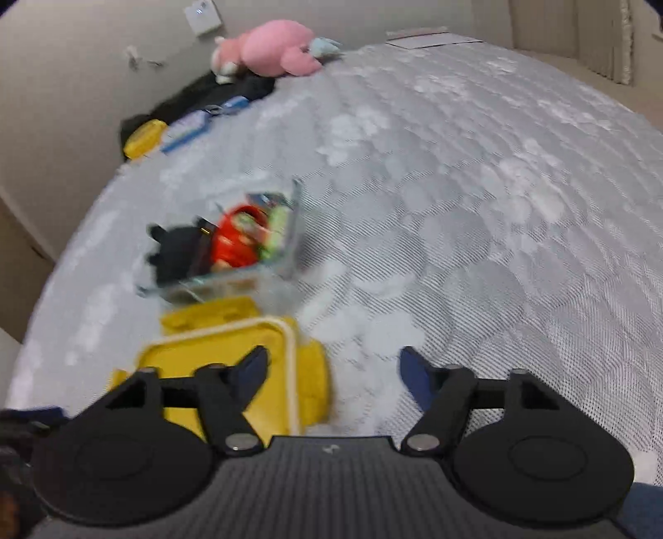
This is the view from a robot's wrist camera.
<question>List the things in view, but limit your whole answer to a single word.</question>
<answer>Toys</answer>
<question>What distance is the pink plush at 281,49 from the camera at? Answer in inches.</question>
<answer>31.3</answer>
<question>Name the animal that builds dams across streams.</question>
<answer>The beaver</answer>
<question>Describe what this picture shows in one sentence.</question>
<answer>A black gripper is held over a bed with a pale quilted mattress, on which sit a yellow container, a clear bin of small items and a pink plush toy.</answer>
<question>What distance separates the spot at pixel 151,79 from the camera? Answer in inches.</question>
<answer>40.2</answer>
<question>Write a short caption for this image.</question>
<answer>Gripper above a cluttered mattress</answer>
